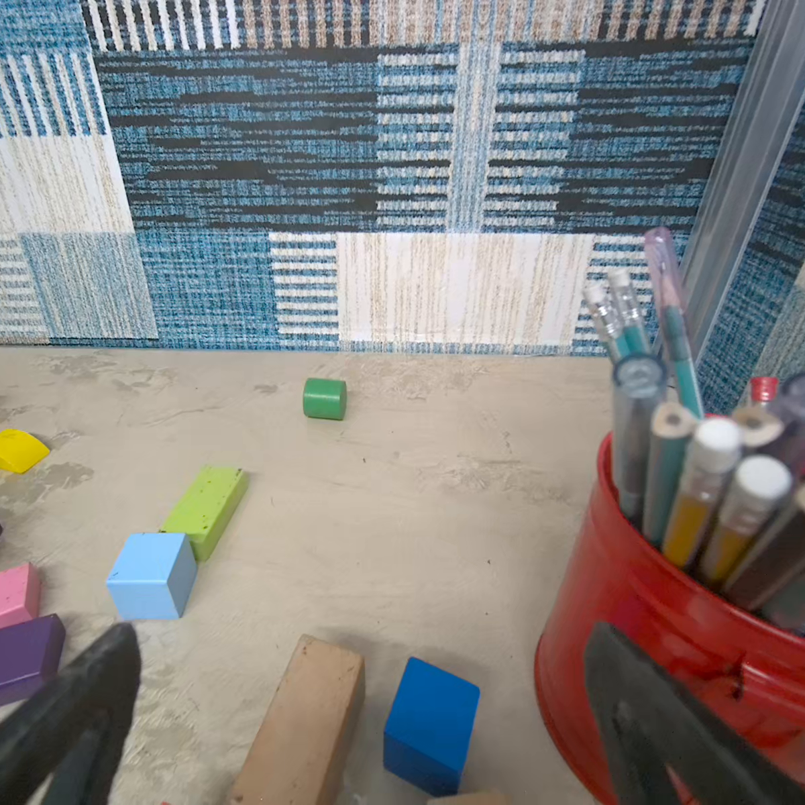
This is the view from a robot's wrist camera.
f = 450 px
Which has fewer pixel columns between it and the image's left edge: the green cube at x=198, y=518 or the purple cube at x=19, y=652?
The purple cube.

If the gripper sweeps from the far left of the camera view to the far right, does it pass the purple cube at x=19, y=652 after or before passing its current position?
Before.

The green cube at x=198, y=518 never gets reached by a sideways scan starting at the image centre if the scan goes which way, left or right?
Right.

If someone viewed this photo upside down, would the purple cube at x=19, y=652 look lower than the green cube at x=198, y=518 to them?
No.

